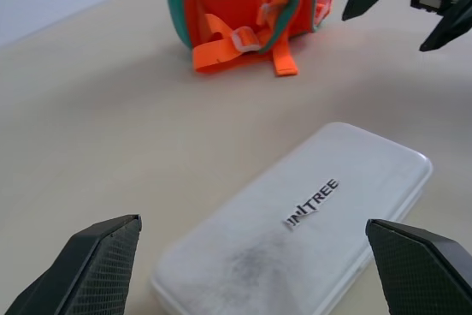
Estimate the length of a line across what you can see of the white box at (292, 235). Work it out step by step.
True size: about 7.2 cm
Endpoints: (239, 192), (350, 283)
Apparent size = sqrt((350 - 239)^2 + (283 - 192)^2) = 144 px
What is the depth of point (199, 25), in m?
0.324
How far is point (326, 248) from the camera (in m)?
0.157
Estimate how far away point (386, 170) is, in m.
0.191
